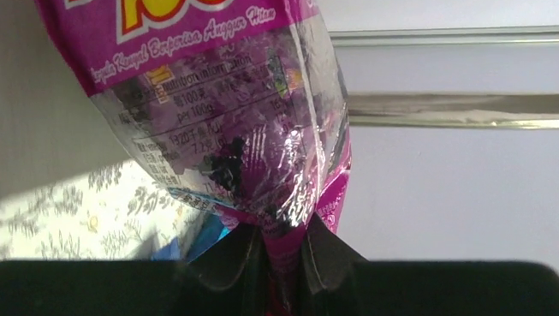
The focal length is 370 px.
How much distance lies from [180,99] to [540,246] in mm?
935

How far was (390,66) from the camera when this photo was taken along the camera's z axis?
32.10 inches

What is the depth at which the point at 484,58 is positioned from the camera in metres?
0.784

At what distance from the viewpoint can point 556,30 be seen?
73.3 centimetres

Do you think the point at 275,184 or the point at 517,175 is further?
the point at 517,175

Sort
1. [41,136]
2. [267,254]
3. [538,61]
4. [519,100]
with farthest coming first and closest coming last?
1. [538,61]
2. [519,100]
3. [41,136]
4. [267,254]

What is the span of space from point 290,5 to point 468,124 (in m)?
0.189

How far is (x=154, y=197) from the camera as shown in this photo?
32.1 centimetres

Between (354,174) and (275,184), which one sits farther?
(354,174)

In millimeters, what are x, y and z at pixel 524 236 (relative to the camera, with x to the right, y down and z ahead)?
(541, 174, 792)

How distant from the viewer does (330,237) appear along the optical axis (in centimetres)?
9.9

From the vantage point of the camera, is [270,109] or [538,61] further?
[538,61]

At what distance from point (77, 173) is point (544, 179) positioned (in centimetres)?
89.4

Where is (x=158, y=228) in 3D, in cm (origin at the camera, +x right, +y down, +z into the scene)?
(-10.7, 6.2, 32.9)

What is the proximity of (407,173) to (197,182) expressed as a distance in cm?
78.3

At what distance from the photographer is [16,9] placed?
18.2 cm

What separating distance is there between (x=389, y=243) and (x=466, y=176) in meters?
0.228

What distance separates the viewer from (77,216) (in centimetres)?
22.7

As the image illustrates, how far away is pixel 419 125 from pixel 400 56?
62.2 centimetres

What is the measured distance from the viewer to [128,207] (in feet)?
0.927

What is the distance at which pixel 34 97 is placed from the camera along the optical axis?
19.4 centimetres

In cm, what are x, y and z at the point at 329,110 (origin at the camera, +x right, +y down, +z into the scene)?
(1.6, -1.5, 11.5)

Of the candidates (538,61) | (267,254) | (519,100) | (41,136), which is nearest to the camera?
(267,254)
